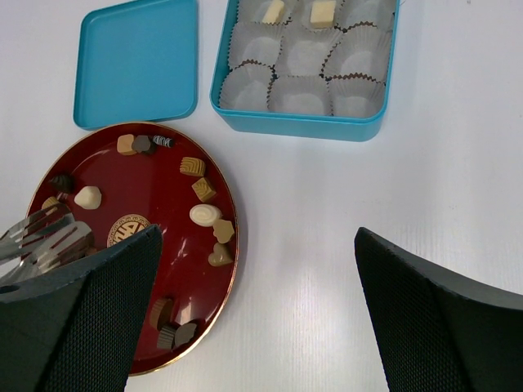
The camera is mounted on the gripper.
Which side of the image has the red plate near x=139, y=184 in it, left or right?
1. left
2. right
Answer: 1.
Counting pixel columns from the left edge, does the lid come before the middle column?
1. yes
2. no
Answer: 1.
